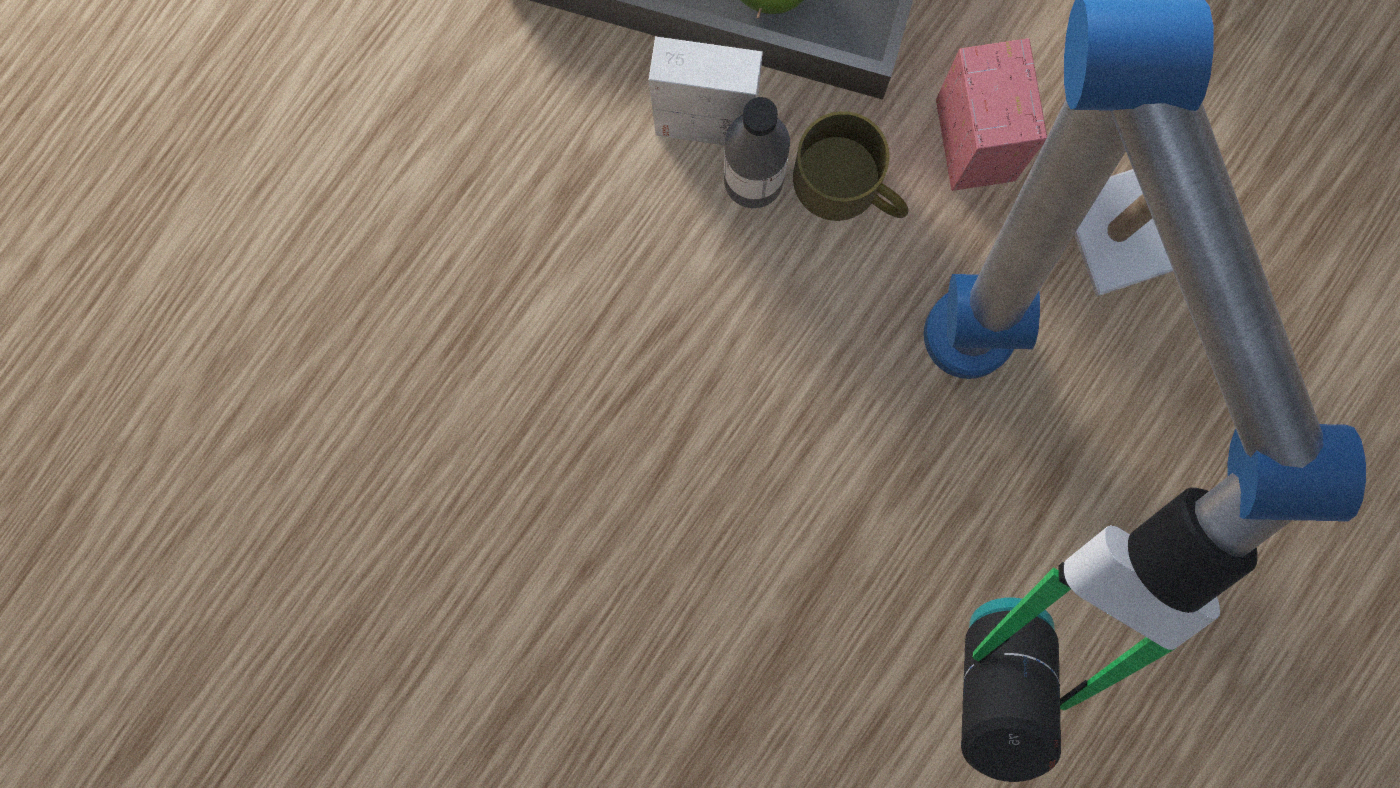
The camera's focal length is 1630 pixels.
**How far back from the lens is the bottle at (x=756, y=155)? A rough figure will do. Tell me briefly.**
Approximately 5 ft.

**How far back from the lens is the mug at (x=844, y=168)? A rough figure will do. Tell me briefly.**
Approximately 5 ft.

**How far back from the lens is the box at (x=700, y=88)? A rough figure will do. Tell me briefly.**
Approximately 5 ft.

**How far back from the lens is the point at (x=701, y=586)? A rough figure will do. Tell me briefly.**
Approximately 5 ft.

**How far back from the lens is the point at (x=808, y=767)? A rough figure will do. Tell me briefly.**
Approximately 5 ft.

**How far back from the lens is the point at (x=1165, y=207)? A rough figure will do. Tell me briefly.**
Approximately 3 ft.

